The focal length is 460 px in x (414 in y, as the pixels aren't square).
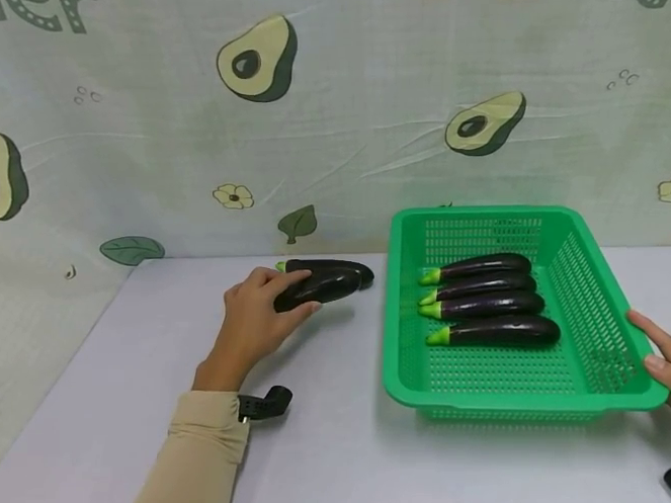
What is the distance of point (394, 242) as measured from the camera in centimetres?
61.3

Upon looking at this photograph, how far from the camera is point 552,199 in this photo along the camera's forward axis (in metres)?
0.633

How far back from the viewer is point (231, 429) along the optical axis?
47.0cm

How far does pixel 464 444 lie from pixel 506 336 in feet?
0.527

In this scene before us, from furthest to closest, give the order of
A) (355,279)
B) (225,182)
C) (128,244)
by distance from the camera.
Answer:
1. (128,244)
2. (225,182)
3. (355,279)

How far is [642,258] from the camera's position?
0.668 m

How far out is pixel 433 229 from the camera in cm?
69.8

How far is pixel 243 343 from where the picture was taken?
20.23 inches

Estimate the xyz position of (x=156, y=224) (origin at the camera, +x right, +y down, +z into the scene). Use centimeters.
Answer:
(-27.8, -4.8, 75.9)

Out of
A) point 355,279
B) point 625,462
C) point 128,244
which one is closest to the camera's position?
point 625,462

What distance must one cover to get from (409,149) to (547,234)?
0.252 m

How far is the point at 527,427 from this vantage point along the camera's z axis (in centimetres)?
49.8

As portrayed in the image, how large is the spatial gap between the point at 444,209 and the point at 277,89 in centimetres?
29.9

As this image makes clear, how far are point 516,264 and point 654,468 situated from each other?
327 mm

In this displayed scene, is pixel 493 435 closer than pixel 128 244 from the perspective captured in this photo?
Yes

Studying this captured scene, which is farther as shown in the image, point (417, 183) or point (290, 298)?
point (417, 183)

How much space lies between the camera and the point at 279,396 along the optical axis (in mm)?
521

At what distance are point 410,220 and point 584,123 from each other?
0.262 meters

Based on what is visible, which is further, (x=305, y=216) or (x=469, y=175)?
(x=305, y=216)

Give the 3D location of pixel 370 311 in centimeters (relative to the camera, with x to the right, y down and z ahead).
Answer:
(5.1, 9.6, 67.1)

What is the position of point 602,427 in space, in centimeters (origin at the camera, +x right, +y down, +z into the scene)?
(29.2, 21.4, 48.2)

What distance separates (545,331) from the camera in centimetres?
55.2

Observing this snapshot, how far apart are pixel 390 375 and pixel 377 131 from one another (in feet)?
1.064
